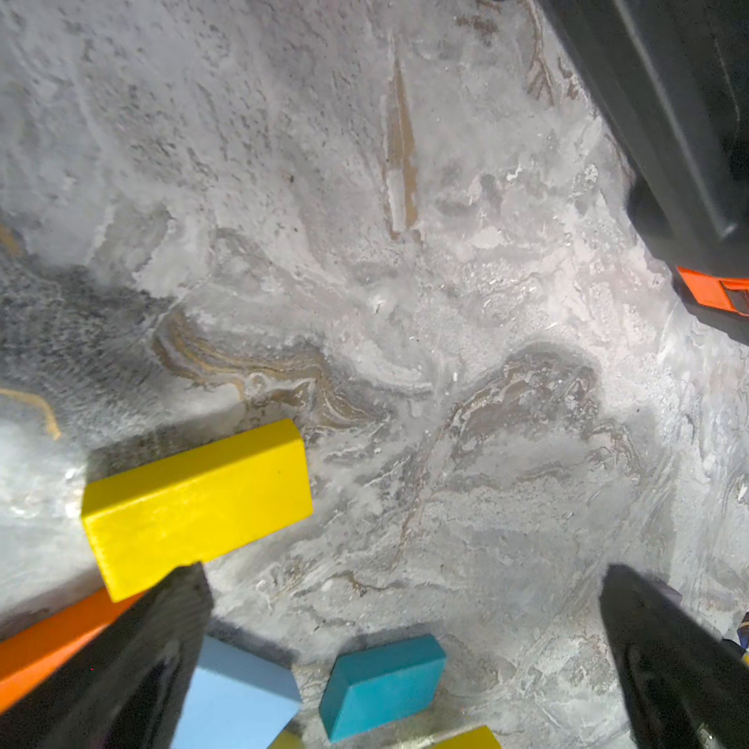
### how far r the fingers from the yellow block near 165,516
1) 14.4 centimeters
2) 7.2 centimeters
2)

### how far r the fingers from the teal block near 382,685
1) 7.1 centimeters
2) 3.8 centimeters
3) 25.7 centimeters
4) 13.6 centimeters
4)

